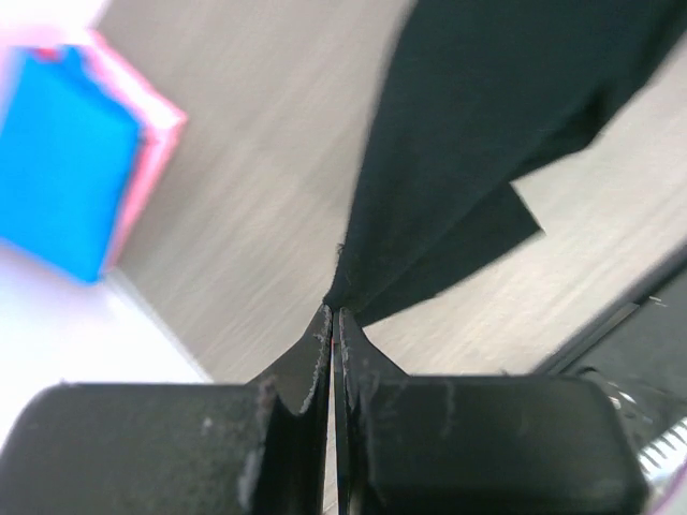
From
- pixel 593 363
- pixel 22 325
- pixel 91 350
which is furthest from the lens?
pixel 91 350

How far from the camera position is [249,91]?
19.56 inches

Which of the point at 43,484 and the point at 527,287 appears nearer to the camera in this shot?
the point at 43,484

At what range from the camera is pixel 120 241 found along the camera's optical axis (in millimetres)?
567

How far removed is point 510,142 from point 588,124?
9.0 centimetres

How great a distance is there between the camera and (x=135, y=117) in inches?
18.27

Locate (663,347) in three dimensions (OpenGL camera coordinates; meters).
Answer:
(0.301, -0.082, -0.392)

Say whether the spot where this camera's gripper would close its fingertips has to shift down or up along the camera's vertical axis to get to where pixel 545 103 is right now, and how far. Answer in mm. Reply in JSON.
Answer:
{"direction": "up", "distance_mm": 155}

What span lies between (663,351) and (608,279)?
0.082m

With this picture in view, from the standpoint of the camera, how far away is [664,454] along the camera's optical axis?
39.4 centimetres

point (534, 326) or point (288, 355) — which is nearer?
point (288, 355)

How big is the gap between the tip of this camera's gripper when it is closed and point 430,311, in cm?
32.3

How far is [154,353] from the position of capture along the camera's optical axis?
56.6 cm

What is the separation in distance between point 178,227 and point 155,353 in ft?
0.574

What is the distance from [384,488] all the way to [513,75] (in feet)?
1.316

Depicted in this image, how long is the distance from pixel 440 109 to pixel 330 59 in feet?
0.574

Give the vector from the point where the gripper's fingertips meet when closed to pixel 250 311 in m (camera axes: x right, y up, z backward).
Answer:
(-0.112, -0.045, -0.368)

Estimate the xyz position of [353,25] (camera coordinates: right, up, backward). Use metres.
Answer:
(0.010, 0.256, -0.456)

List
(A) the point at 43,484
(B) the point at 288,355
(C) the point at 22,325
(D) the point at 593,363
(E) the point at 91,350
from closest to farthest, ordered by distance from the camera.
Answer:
(A) the point at 43,484, (B) the point at 288,355, (D) the point at 593,363, (C) the point at 22,325, (E) the point at 91,350

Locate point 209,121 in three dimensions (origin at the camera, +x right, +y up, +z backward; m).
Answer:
(-0.165, 0.169, -0.515)

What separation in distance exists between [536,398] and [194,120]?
0.559 meters

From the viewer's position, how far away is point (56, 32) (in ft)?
1.827

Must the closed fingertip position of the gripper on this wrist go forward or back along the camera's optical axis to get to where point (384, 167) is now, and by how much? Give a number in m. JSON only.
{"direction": "forward", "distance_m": 0.198}

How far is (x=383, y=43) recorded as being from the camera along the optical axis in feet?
1.473

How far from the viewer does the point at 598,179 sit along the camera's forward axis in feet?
1.313

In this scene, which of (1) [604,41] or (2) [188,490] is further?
(1) [604,41]

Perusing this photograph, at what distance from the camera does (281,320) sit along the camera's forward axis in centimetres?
50.7
